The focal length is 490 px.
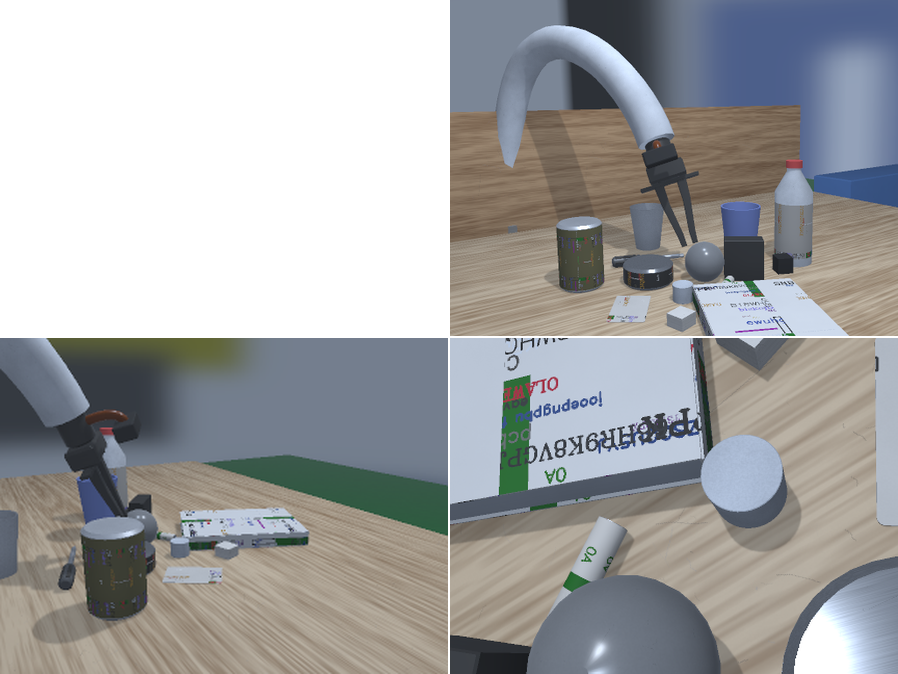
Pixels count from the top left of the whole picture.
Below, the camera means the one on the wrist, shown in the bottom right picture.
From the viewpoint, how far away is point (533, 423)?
0.729 feet

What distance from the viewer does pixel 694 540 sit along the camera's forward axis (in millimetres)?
213

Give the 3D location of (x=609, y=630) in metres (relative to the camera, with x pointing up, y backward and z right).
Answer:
(-0.037, -0.145, -0.019)

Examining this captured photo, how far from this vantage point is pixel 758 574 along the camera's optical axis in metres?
0.201

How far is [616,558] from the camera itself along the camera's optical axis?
22.0 centimetres

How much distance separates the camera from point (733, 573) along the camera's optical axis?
0.204 meters

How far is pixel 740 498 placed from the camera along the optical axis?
0.185 meters

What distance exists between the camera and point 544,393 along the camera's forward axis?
0.225 metres

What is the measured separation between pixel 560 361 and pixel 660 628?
141mm

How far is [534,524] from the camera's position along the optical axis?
0.238m

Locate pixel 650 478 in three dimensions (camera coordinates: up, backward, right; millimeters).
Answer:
(12, -216, -11)

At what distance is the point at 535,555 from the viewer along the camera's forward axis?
232 mm

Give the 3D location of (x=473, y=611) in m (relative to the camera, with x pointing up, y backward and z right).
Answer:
(-0.051, -0.233, -0.097)
